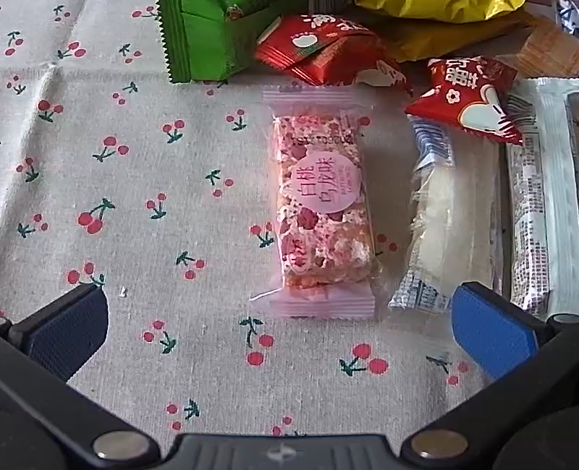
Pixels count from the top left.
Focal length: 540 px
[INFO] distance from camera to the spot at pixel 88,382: 19.7 cm
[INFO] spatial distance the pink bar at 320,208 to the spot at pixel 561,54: 16.8 cm
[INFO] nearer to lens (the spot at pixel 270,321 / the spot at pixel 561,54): The spot at pixel 270,321
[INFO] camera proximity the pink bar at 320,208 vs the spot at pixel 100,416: The spot at pixel 100,416
